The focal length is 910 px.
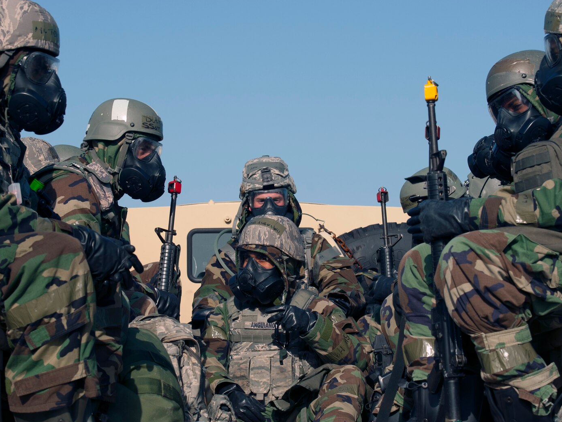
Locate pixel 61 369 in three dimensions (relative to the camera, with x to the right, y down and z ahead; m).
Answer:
(-0.81, 0.58, 3.33)

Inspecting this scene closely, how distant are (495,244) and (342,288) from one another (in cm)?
330

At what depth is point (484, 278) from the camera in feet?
10.9

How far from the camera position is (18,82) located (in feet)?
13.3

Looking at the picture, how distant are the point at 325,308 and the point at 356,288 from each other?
0.72m

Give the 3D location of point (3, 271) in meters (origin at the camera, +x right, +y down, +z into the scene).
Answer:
(-1.04, 0.23, 3.41)

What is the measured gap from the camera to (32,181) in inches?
184

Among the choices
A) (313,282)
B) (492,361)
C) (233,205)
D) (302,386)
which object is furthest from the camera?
(233,205)

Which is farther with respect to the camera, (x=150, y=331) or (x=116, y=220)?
(x=116, y=220)

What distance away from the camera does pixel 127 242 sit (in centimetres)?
644

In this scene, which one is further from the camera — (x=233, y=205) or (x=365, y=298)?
(x=233, y=205)

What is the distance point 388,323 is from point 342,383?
0.52 meters

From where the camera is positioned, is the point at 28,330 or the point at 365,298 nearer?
the point at 28,330

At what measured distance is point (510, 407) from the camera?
329 cm

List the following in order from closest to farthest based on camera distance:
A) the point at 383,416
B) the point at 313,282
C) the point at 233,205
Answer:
the point at 383,416 < the point at 313,282 < the point at 233,205

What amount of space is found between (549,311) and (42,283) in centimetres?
192

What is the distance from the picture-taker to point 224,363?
606 cm

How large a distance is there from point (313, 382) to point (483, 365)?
96.9 inches

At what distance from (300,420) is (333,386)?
15.4 inches

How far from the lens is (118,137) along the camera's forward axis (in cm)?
660

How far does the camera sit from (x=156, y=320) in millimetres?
5392

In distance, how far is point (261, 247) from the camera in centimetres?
627

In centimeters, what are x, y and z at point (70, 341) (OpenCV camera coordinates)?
(-79, 49, 338)
